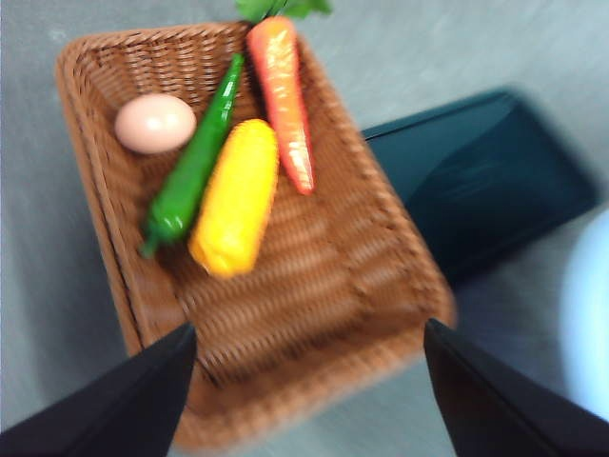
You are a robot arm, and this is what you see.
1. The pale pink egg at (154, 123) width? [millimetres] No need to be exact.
60 mm
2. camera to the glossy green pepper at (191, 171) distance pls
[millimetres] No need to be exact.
Its depth is about 320 mm.
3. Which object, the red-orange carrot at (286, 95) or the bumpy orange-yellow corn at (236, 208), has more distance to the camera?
The red-orange carrot is deeper.
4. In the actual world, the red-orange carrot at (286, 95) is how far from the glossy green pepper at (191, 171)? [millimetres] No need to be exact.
It comes to 100 mm.
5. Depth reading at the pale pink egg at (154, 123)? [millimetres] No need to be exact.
The pale pink egg at (154, 123) sits about 325 mm away.
